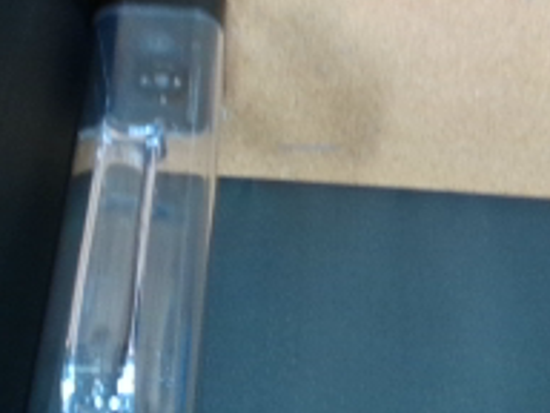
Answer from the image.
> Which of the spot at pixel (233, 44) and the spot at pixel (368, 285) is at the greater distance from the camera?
The spot at pixel (368, 285).
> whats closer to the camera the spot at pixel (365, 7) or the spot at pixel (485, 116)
The spot at pixel (365, 7).
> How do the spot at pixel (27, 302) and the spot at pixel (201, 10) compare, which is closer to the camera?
The spot at pixel (27, 302).
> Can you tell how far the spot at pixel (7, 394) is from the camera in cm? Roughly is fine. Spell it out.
Thirty-nine centimetres.
